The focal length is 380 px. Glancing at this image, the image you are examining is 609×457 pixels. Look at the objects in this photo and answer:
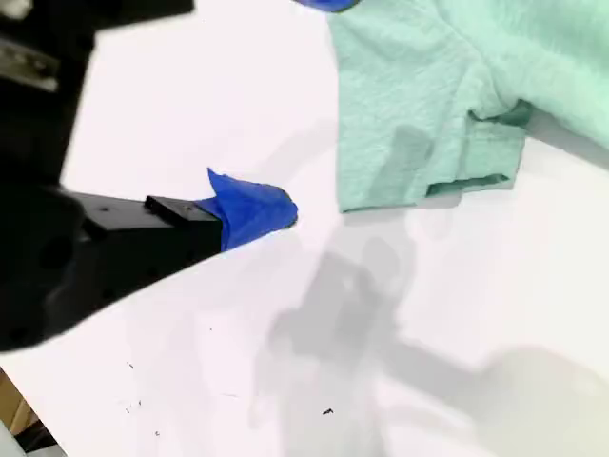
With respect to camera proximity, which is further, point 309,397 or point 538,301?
point 309,397

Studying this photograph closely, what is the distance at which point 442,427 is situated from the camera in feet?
0.435

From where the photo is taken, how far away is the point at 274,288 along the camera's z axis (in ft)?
0.590

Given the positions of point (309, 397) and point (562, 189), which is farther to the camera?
point (309, 397)

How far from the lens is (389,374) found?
146 millimetres

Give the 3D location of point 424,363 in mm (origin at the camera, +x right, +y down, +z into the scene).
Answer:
(43, 48, 138)

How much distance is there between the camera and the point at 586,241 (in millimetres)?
112

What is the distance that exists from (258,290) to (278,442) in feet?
0.230

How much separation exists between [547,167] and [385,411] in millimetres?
105

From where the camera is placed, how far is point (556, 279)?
0.116m

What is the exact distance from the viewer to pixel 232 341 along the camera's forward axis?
192 millimetres

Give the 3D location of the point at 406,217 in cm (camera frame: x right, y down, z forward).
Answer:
(3.8, -0.6, 14.5)

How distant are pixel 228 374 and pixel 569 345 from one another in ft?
0.487

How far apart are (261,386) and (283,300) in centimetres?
4.4

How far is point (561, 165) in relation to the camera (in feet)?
0.386

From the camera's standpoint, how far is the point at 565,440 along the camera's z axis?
111mm

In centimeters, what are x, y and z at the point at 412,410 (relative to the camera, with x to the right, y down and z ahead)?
(3.9, 6.6, 13.9)

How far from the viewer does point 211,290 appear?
0.664 ft

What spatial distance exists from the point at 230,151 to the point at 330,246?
0.259 ft
